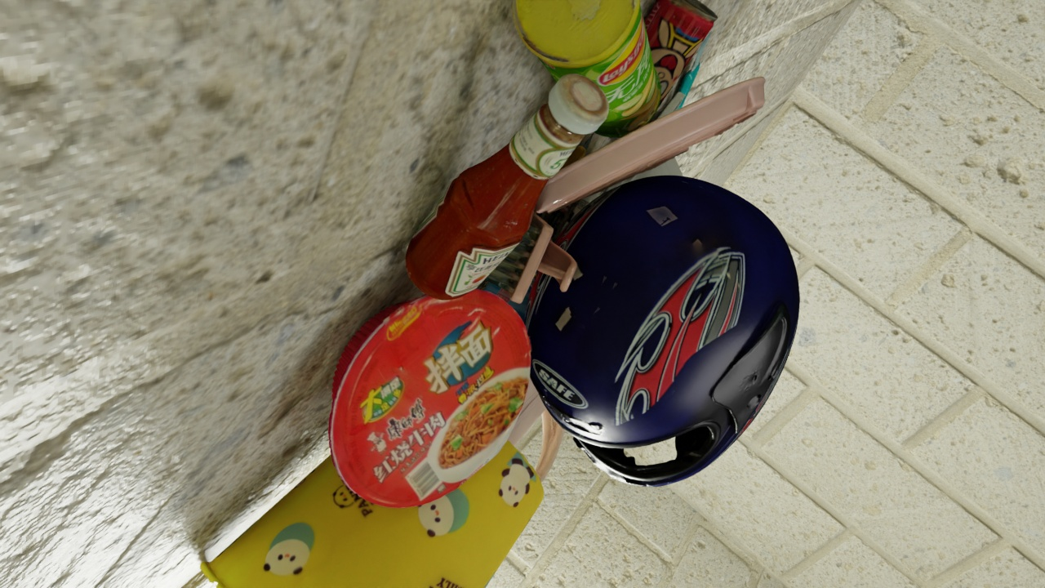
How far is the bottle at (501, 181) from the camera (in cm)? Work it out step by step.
Endpoints: (583, 76), (429, 296)
Physical size: about 17.6 cm
Apparent size = sqrt((583 - 429)^2 + (296 - 76)^2) = 269 px
Focal length: about 750 px
Distance = focal length * physical size / apparent size = 750 * 17.6 / 269 = 49.1 cm
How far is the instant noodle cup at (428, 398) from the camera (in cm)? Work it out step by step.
Endpoints: (420, 297), (420, 505)
Physical size: about 17.2 cm
Apparent size = 505 - 297 = 208 px
Distance = focal length * physical size / apparent size = 750 * 17.2 / 208 = 62.0 cm
